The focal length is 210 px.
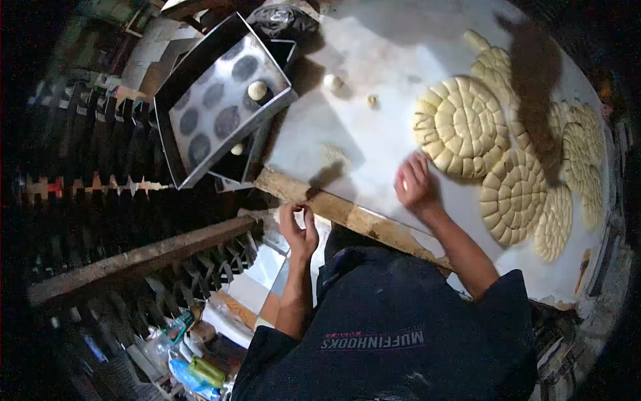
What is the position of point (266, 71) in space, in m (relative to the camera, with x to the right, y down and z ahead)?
(-0.155, -0.324, 0.440)

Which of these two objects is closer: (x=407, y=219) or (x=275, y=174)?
(x=407, y=219)

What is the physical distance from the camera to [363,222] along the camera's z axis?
19.81 inches

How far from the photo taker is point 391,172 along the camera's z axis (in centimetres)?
47.3

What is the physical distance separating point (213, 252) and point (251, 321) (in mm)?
1203

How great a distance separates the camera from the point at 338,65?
1.537 ft

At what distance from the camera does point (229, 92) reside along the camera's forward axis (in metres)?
0.456

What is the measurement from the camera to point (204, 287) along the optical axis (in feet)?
3.441

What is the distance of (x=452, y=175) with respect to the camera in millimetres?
438

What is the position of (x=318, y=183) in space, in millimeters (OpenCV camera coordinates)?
(-20, -35, 512)

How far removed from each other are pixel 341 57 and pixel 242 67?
0.271 m

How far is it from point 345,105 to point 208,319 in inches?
99.87

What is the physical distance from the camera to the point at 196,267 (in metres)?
0.934

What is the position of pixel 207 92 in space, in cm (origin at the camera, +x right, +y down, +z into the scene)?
(-35.0, -30.7, 47.0)

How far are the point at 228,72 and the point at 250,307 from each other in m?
2.024

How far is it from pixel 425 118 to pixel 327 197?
1.042ft

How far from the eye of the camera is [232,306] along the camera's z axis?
175.0cm

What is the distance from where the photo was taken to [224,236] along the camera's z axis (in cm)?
123.0

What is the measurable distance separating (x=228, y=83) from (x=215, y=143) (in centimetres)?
17.4
